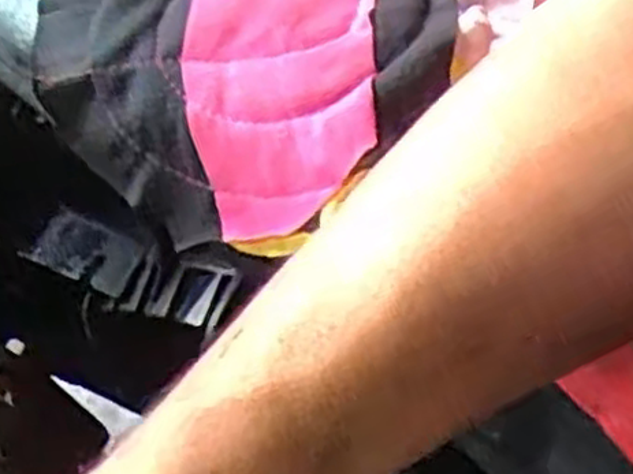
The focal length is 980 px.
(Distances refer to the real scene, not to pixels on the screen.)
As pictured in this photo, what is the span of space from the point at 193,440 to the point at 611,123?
0.13 meters

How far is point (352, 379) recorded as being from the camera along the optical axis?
228mm

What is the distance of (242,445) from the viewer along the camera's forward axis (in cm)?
22.2

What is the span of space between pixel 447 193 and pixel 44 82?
0.17 m

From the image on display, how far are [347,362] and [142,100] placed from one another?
153mm

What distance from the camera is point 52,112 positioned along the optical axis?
1.140ft

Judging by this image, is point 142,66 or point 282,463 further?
point 142,66

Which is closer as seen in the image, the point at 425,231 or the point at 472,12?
the point at 425,231

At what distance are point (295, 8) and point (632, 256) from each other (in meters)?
0.16

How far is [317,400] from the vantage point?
0.23 metres

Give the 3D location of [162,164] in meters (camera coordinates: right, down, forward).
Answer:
(-0.055, -0.026, 0.345)

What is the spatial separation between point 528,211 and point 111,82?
0.17m

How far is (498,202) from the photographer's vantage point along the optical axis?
239 mm

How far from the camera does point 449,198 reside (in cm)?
24.3

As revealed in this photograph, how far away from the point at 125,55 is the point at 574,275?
183 millimetres

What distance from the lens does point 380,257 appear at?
244mm

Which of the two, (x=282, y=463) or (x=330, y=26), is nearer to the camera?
(x=282, y=463)

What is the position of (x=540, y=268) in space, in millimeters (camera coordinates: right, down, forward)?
(55, 8, 241)

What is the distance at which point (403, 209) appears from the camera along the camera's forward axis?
250 millimetres

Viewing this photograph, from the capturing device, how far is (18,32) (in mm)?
373

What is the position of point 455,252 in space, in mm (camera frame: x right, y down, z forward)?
(34, 4, 236)
